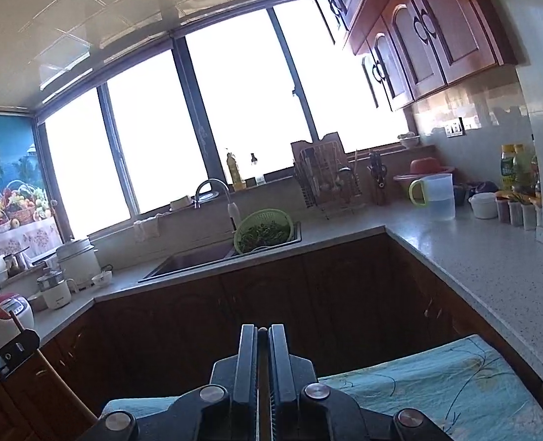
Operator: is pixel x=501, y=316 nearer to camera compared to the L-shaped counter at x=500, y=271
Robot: Yes
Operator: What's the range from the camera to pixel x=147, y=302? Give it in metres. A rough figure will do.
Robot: 1.3
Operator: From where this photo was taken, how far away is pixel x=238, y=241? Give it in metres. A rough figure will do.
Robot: 1.5
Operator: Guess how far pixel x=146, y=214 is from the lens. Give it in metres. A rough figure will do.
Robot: 1.9
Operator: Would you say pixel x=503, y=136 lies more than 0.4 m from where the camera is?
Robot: Yes
